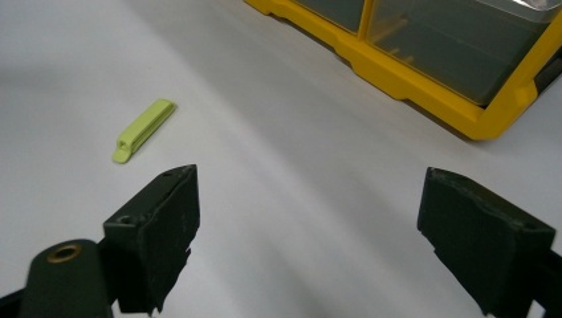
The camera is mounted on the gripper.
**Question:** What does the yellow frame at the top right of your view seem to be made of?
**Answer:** It seems to be made of hard plastic.

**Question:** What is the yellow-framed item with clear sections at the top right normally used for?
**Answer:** Storing small items

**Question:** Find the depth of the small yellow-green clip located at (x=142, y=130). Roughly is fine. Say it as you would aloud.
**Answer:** Two hundred twenty-three millimetres.

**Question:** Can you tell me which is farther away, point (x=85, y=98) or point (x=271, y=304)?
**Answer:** Point (x=85, y=98).

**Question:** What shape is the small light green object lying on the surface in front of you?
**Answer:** It is a long, narrow bar with a small rounded tab at one end.

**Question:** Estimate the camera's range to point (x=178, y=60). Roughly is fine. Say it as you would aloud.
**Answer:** Two hundred ninety-eight millimetres.

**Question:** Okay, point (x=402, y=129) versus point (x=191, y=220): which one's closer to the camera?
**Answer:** Point (x=191, y=220).

